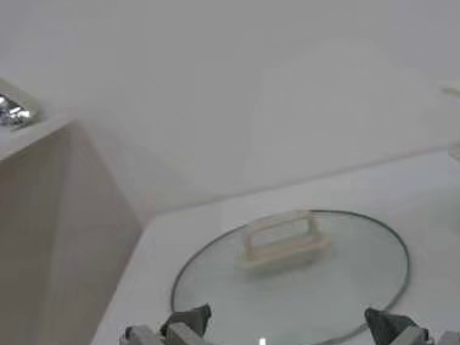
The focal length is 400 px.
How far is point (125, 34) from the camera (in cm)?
59.6
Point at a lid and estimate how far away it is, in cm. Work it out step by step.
Pixel: (291, 280)
Edges: (175, 280), (409, 280)
Size in pixels = 409 − 175 = 234 px
Physical size ≈ 27.7 cm
Depth = focal length × physical size ÷ size in pixels = 400 × 27.7 ÷ 234 = 47.4 cm
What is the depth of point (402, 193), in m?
0.592
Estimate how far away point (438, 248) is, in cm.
45.4
